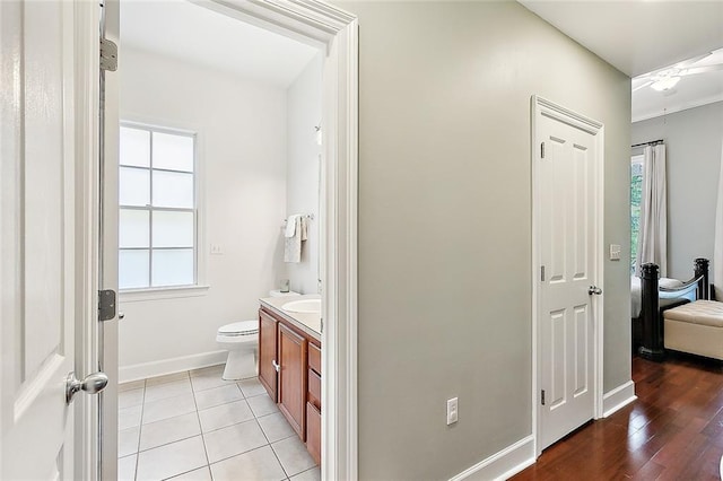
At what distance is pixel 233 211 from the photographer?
3520 mm

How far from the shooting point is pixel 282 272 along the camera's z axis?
3.82 metres

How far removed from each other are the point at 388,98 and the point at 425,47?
34 cm

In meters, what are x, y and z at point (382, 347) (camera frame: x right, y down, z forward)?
(0.09, 0.45, 1.40)

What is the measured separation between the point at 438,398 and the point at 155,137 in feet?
11.1

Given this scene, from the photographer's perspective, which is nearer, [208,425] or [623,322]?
[208,425]

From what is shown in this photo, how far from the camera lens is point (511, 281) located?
6.09 feet

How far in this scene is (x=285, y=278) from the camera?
3.81 metres

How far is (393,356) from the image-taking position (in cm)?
143

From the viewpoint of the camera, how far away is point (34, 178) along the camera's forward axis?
52cm

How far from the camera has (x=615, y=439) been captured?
212cm

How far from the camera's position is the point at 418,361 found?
150 cm

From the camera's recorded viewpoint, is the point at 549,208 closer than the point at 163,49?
Yes

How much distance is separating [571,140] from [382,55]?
5.01 feet

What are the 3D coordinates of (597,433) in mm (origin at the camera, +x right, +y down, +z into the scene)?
(1555, 1272, 2211)

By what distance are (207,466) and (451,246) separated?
1.78 meters

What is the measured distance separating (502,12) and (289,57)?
2.05m

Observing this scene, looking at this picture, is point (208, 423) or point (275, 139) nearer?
point (208, 423)

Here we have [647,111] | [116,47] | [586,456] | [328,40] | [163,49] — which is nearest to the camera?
[116,47]

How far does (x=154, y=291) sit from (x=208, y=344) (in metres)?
0.73

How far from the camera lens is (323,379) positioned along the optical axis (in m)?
1.36

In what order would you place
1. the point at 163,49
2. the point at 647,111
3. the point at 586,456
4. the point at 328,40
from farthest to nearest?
the point at 647,111, the point at 163,49, the point at 586,456, the point at 328,40

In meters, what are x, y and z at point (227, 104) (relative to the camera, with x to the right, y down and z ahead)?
(-1.39, -1.41, 3.47)
